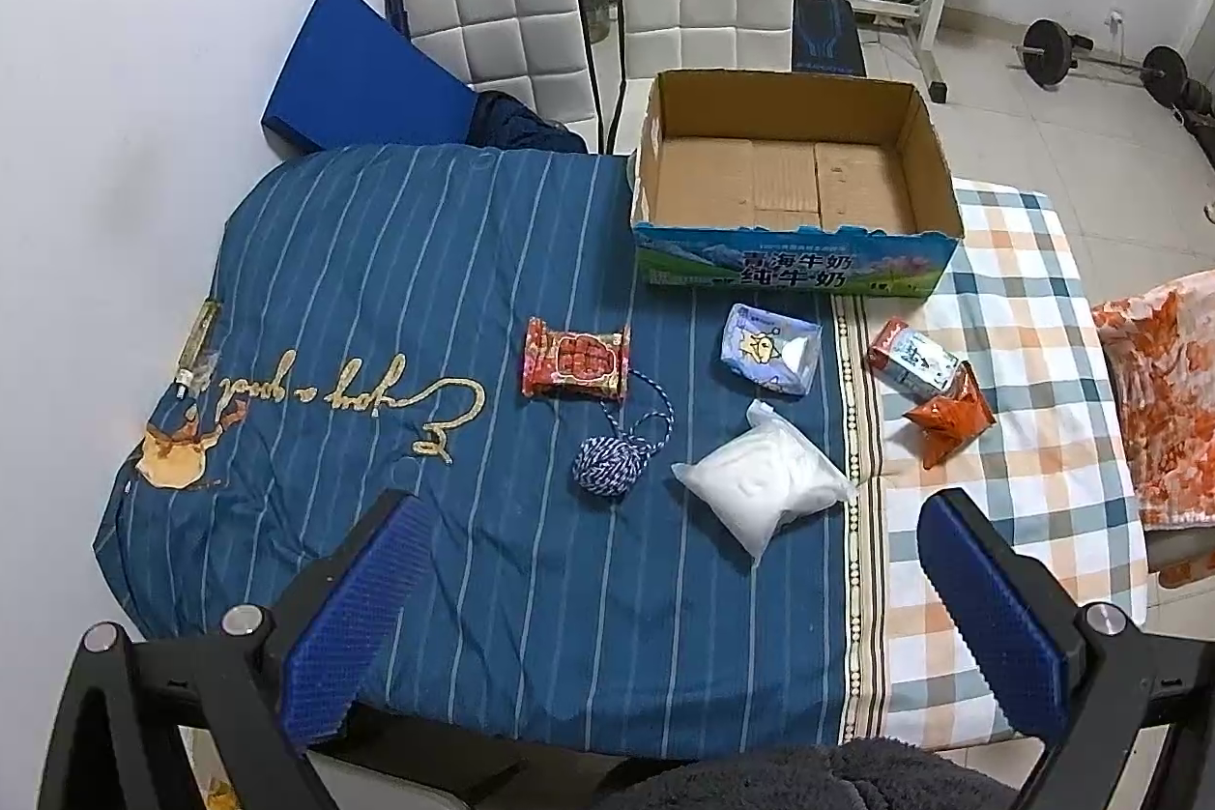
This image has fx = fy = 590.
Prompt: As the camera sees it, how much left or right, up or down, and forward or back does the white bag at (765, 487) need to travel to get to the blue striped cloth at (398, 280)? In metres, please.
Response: left: 0.36 / up: 0.17 / forward: 0.14

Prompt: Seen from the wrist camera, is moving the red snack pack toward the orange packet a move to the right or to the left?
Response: right

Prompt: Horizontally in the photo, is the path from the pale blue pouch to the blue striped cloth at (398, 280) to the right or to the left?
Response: left

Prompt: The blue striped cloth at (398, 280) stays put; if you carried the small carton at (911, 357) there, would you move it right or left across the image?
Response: left

